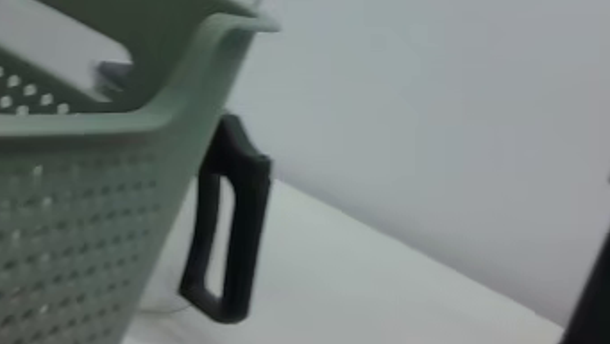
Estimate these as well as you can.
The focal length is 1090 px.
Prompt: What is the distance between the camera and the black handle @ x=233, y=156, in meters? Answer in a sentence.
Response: Measured from the camera, the black handle @ x=233, y=156 is 0.566 m away.

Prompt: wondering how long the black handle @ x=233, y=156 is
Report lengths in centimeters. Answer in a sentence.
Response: Based on the photo, the length of the black handle @ x=233, y=156 is estimated at 10.3 cm.

